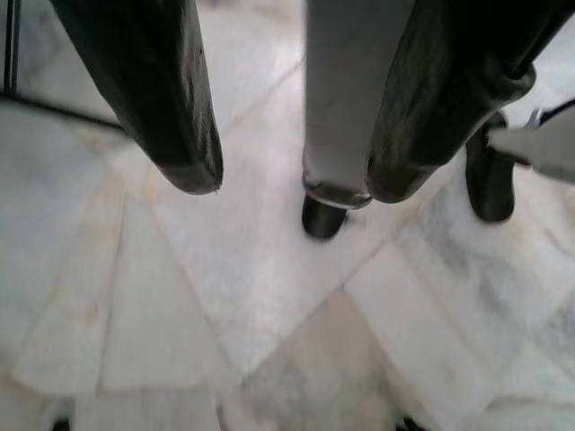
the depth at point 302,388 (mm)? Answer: ~579 millimeters
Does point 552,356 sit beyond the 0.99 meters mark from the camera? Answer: no
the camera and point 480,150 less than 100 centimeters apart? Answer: yes
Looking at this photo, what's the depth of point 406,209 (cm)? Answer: ~58.8 centimeters
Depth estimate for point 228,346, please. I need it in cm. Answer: ~58.3 centimeters
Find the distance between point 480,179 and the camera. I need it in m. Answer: ~0.573 meters
